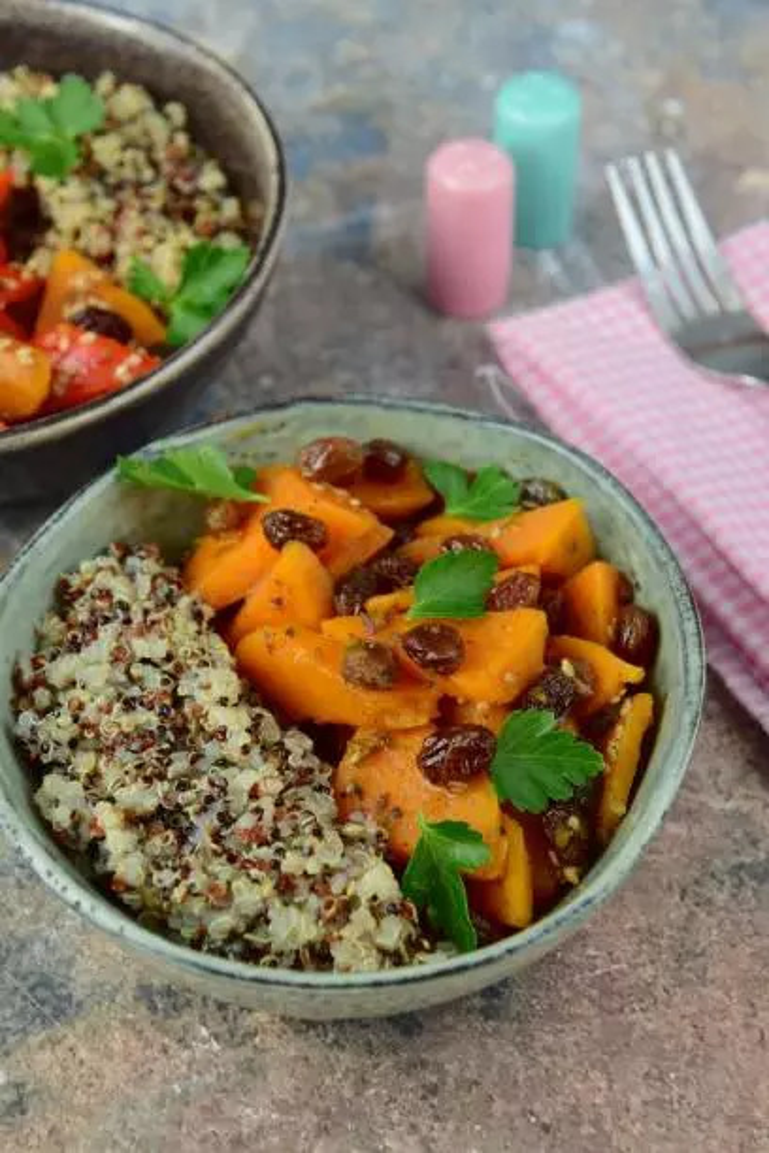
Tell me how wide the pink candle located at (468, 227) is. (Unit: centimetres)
2.3 cm.

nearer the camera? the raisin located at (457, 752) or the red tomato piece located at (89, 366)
The raisin.

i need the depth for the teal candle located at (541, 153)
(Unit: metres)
0.636 m.

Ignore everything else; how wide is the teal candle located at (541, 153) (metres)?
0.022 m.

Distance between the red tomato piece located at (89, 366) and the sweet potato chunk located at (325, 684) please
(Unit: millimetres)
115 mm.

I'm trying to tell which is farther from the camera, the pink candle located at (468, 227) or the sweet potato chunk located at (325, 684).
The pink candle.

